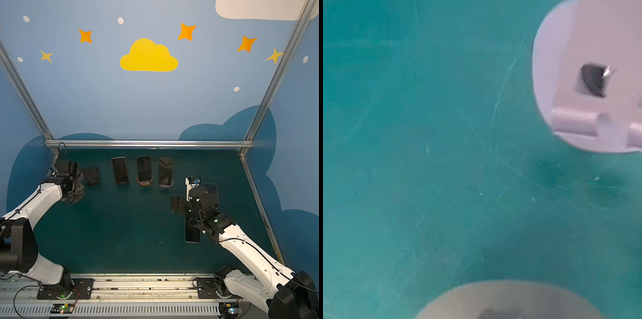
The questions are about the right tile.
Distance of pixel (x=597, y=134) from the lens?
21.5 cm

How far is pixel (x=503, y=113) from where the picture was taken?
23.1 cm

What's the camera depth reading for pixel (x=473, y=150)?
22.5 cm

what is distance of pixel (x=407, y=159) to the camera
22.3 cm

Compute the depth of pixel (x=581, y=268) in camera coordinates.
20.6 cm

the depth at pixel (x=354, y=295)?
20.3 cm

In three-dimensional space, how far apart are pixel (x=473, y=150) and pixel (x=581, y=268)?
7.7 cm

